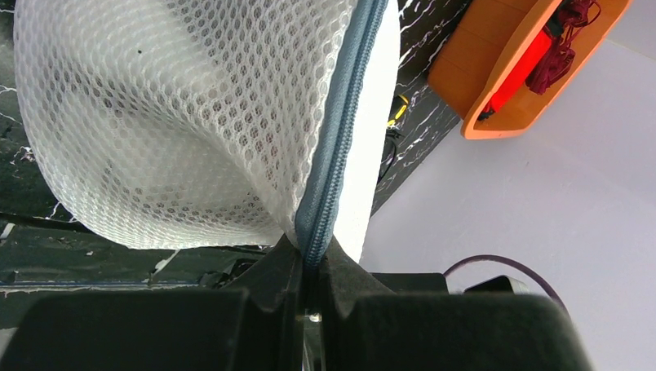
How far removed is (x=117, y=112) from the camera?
5.54 inches

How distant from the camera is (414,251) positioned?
0.79 metres

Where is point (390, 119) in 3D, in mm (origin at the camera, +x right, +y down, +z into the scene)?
(88, -93, 504)

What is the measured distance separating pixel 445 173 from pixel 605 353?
0.43 metres

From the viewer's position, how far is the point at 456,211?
0.78 meters

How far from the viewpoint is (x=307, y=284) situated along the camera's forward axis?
0.339ft

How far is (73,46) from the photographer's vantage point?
0.14 meters

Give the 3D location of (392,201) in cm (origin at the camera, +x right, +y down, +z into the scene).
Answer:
(14.9, 3.8, 82.3)

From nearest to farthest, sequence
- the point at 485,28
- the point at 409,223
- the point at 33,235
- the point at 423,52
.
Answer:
the point at 33,235
the point at 485,28
the point at 423,52
the point at 409,223

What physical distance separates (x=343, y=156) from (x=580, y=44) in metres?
0.76

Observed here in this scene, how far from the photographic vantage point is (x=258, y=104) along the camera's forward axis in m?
0.12

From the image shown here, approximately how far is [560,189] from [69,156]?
2.654 ft

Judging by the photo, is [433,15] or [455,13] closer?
[433,15]

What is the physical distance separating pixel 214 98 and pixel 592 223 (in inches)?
30.97

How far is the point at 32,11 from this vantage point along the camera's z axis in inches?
5.39

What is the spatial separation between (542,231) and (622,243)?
126mm

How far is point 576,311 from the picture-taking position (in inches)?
26.03

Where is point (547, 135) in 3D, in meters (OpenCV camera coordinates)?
(0.457, -0.104, 0.744)

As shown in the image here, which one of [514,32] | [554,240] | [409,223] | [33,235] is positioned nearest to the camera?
[33,235]

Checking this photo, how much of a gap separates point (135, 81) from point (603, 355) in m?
0.83

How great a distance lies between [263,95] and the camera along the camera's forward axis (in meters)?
0.12

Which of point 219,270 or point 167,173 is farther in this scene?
point 219,270
